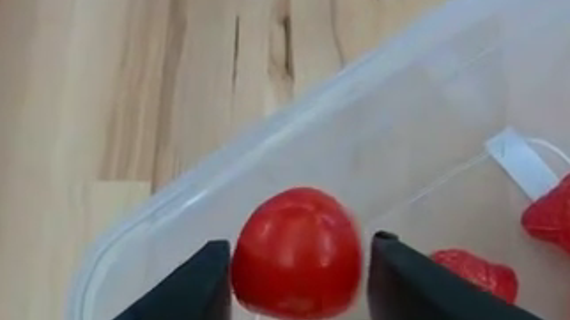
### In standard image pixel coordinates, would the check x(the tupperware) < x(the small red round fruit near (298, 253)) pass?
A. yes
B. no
B

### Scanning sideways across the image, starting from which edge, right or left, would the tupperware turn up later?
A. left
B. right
A

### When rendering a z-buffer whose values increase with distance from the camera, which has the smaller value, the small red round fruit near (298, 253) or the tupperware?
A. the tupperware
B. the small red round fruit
B

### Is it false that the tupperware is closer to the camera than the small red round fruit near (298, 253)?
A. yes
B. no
A

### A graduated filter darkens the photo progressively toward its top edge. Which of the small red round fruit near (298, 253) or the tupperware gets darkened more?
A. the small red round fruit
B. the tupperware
B

